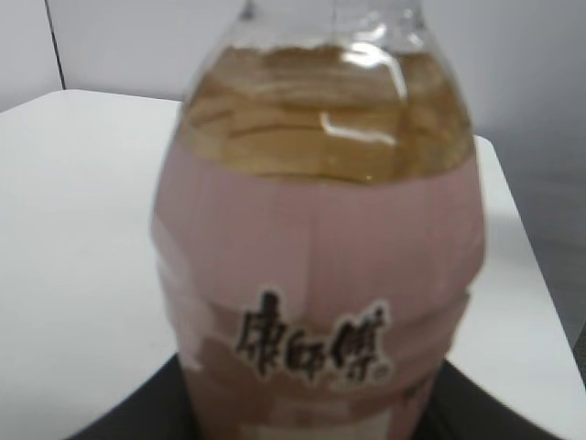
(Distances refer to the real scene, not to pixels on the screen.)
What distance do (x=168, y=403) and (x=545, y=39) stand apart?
0.488 m

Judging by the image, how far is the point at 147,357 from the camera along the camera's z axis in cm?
22.1

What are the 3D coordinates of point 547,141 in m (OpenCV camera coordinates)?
(0.270, -0.067, 0.483)

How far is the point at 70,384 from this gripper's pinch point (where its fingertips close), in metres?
0.142

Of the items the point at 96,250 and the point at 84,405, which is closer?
the point at 84,405

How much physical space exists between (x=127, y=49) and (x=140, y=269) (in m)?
0.373

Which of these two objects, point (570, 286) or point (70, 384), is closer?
point (70, 384)

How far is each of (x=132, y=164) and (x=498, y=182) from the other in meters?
0.326

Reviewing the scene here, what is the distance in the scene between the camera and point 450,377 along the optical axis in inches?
3.27

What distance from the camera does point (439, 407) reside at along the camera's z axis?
7.4 centimetres

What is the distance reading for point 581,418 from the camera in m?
0.200

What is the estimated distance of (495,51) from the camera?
0.456 metres

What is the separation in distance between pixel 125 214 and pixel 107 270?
0.068 m

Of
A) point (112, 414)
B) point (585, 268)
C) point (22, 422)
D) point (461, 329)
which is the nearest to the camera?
point (112, 414)

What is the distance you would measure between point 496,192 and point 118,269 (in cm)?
30.2

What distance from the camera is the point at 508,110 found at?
48.0 cm

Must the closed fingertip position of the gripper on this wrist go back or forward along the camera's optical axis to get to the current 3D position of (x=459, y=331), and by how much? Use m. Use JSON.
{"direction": "forward", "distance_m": 0.124}

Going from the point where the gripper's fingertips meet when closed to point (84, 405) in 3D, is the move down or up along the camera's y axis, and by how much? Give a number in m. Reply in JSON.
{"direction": "down", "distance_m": 0.051}

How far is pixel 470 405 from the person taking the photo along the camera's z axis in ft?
0.243

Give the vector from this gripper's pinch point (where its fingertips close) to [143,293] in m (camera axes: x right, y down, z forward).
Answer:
(-0.089, 0.016, 0.141)

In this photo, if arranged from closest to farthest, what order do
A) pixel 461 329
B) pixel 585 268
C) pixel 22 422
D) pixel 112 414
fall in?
pixel 112 414 → pixel 22 422 → pixel 461 329 → pixel 585 268

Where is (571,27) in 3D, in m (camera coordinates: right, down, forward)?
(0.262, -0.167, 0.427)

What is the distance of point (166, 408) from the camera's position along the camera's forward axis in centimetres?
7.4

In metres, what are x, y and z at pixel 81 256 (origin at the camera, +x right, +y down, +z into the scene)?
(-0.135, 0.033, 0.289)

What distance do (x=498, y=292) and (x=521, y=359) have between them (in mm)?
50

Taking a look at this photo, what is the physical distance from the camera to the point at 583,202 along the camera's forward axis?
0.505m

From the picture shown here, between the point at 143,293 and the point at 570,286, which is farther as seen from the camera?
the point at 570,286
